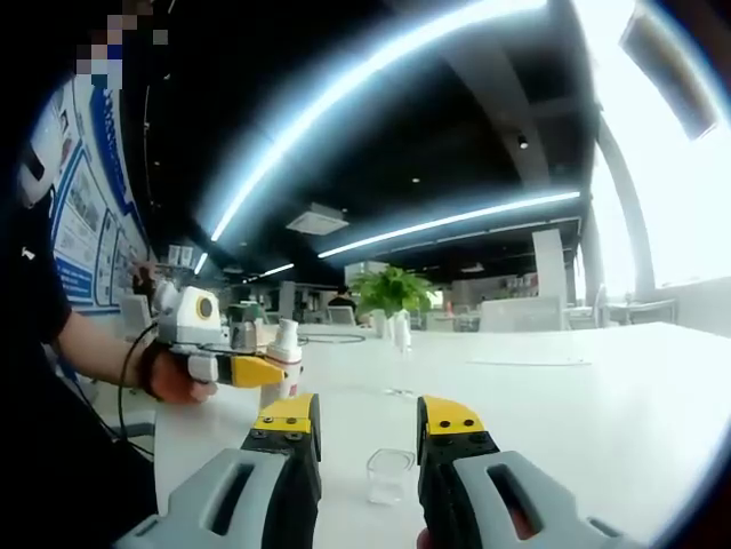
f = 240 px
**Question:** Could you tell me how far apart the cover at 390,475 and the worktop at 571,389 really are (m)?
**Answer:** Around 0.29 meters

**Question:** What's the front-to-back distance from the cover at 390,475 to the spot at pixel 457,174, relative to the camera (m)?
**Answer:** Around 2.79 meters

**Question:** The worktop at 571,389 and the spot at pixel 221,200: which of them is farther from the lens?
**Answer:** The spot at pixel 221,200

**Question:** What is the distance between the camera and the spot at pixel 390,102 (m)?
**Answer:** Around 1.87 meters

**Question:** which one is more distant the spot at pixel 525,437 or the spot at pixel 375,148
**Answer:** The spot at pixel 375,148

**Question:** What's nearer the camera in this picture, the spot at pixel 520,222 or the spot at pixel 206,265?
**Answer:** The spot at pixel 520,222

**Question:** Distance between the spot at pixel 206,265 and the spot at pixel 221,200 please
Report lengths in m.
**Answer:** Around 2.44 meters

